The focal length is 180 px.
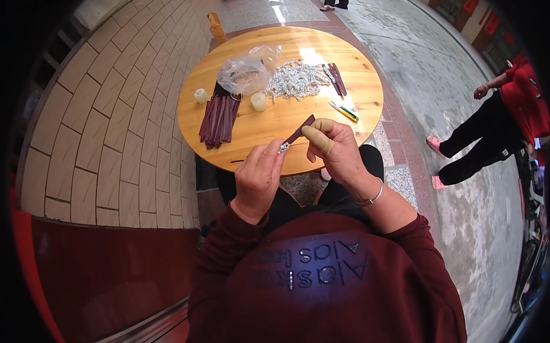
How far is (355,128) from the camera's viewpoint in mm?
472

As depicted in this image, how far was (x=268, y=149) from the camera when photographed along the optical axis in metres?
0.243

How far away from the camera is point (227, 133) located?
500mm

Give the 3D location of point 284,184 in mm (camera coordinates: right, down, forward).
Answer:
(53, 72, 973)

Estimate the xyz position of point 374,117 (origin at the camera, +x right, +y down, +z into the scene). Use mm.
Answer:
(302, -173, 476)

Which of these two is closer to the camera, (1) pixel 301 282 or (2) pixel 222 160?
(1) pixel 301 282

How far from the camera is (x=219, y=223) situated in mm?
287

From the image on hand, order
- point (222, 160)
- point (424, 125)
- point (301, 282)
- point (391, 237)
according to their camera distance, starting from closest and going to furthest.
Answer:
1. point (301, 282)
2. point (391, 237)
3. point (222, 160)
4. point (424, 125)

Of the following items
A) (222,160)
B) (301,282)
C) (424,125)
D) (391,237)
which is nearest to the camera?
(301,282)

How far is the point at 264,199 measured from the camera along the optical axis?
0.249 m

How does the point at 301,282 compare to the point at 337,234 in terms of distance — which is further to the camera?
the point at 337,234

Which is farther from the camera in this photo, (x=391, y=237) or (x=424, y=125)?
(x=424, y=125)

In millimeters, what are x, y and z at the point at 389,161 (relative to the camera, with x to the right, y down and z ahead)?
(706, -78, 944)

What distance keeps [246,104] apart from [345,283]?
0.530m

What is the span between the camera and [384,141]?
38.87 inches

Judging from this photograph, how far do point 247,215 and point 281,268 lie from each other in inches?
3.75

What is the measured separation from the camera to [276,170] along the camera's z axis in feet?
0.850

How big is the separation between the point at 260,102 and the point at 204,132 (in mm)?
190

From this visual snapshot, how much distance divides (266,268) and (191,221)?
805 mm

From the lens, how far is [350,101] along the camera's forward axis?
501 millimetres

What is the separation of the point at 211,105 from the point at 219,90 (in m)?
0.067

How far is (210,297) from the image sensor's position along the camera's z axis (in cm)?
21.1

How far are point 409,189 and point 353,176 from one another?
0.976 m
